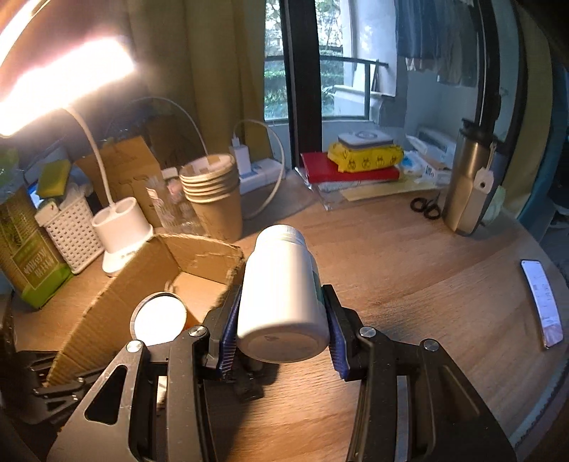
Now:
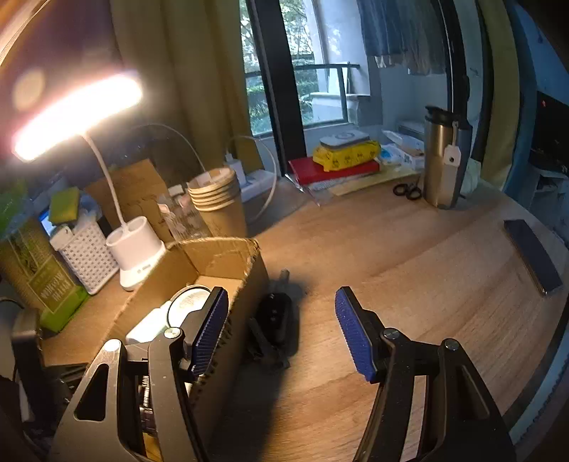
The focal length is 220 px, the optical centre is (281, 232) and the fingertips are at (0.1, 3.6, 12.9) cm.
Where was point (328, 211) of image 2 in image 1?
[335, 217]
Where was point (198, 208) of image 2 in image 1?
[189, 198]
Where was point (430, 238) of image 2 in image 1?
[443, 269]
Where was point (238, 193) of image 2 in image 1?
[236, 186]
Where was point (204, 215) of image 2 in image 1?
[195, 206]
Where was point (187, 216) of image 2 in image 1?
[178, 204]
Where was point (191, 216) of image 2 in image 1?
[185, 203]
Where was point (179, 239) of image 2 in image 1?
[166, 228]
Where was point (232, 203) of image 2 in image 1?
[227, 197]
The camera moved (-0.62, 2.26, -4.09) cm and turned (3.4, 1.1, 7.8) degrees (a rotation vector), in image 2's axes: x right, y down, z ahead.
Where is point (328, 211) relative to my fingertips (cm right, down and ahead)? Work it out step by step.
Same point in image 1: (335, 217)
Lens distortion: small
Corrected for the turn = (335, 217) rotated by (-3.4, -1.1, -7.8) degrees = (329, 223)
Shift in y = 223 − 211 = 12 px
Pixels from centre = 223 − 232 = -9 px
Depth = (focal length × move down − pixels from centre × move ahead) ÷ shift = (220 × 2.26 − (-9) × (-4.09)) ÷ 12 = (497.2 − 36.81) ÷ 12 = 460.39 ÷ 12 = 38.4 cm
Right of the camera ≈ 8.4 cm
Down from the camera ≈ -3.8 cm
Offset = (right, down, depth) − fingertips = (8.4, -3.8, 38.4) − (0.1, 3.6, 12.9) = (8.3, -7.4, 25.5) cm
Between the fingers? no
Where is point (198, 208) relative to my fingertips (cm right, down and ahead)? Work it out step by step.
Same point in image 1: (189, 198)
Lens distortion: too large to triangulate
Depth ≈ 29.3 cm
Right of the camera ≈ -11.5 cm
Down from the camera ≈ -3.3 cm
Offset = (right, down, depth) − fingertips = (-11.5, -3.3, 29.3) − (0.1, 3.6, 12.9) = (-11.6, -6.9, 16.4) cm
Between the fingers? no
